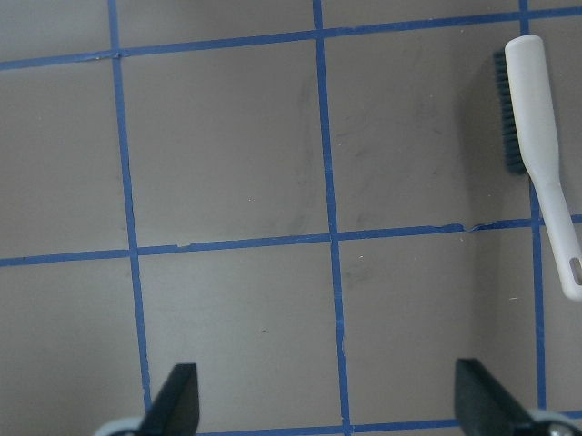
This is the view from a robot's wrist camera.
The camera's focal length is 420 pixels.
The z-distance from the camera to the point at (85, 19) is 50.0 centimeters.
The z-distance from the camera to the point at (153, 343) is 52.3 centimeters.
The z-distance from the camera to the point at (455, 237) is 49.9 centimeters.
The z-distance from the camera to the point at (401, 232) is 50.2 centimeters.
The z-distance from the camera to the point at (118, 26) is 49.9 centimeters.
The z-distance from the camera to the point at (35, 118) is 51.0 centimeters.
